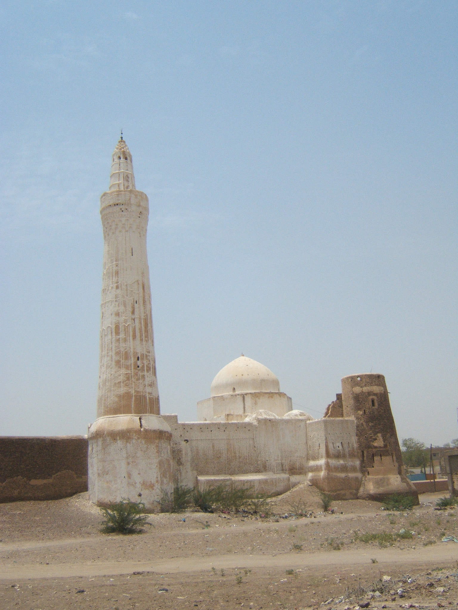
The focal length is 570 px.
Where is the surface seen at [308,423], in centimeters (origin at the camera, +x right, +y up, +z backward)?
(337, -502, -2433)

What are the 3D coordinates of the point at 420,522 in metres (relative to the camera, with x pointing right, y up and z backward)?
(5.21, -5.94, -15.64)

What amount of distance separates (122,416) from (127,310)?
3.67 m

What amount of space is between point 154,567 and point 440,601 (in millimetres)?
5516

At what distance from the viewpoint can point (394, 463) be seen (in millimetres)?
23391

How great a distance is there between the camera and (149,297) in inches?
816

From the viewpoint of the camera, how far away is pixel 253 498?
2117 cm

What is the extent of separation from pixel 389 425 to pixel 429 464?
37416mm

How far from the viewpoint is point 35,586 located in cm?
909

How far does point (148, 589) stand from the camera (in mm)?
8695

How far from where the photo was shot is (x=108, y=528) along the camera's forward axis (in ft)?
49.8

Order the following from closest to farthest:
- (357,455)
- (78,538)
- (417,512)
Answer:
(78,538)
(417,512)
(357,455)

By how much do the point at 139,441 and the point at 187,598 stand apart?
10.3 metres

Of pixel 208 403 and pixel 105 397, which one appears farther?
pixel 208 403

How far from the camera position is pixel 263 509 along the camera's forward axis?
776 inches

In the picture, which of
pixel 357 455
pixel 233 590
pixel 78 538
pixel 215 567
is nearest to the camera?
pixel 233 590

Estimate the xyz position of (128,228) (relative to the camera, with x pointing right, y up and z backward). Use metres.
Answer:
(-3.65, 2.81, -20.97)

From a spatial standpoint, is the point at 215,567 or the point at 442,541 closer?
the point at 215,567

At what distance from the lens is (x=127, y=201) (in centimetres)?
2116

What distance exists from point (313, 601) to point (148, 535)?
775 cm

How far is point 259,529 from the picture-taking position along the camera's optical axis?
1538cm

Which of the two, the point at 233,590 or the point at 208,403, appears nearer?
the point at 233,590

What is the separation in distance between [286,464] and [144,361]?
25.8ft
